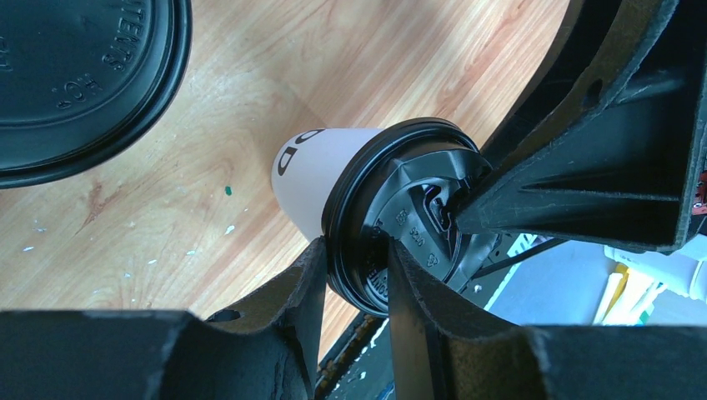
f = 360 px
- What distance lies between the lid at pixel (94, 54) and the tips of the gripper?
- roughly 10.4 cm
